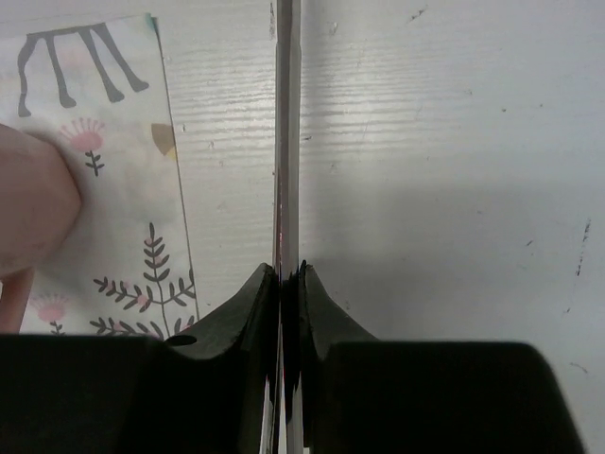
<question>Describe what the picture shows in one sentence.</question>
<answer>A black gripper at the bottom is positioned around a long, thin, shiny strip above a scuffed white surface, with a plant-patterned sheet and a rounded pink object on the left.</answer>
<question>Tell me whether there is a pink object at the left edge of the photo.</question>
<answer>Yes, a rounded pink object is partly visible at the left edge.</answer>
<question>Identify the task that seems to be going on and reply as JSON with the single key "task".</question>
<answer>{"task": "holding or moving a long, thin, shiny object with the gripper"}</answer>
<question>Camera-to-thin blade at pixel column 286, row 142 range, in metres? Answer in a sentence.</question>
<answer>From where the picture was taken, the thin blade at pixel column 286, row 142 is about 0.175 m away.</answer>
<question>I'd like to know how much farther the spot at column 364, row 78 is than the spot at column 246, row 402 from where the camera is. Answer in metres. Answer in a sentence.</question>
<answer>The spot at column 364, row 78 sits deeper in the scene than the spot at column 246, row 402, by 0.087 m.</answer>
